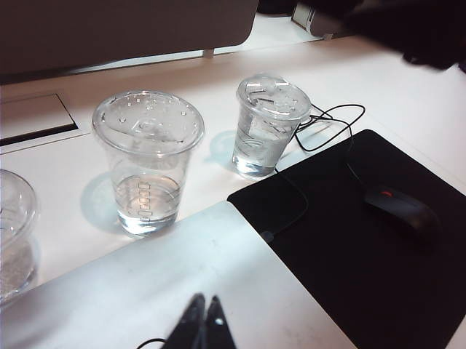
Sideways, where's the cup at x=149, y=130 compared to the fingertips? No need to be exact. -> left by 72 millimetres
Report the distance the cup at x=149, y=130 lies ahead of the fingertips along the gripper's heading. No need to be exact. -> 211 millimetres
